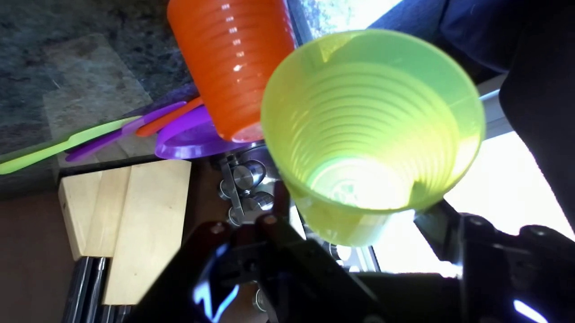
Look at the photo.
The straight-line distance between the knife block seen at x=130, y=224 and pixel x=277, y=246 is 45.0 centimeters.
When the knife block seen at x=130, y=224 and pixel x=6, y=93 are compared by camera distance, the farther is the knife block seen at x=130, y=224.
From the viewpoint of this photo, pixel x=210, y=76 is 19.2 centimeters away.
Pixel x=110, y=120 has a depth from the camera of 33.1 centimeters.
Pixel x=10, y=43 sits 18.6 centimeters from the camera.
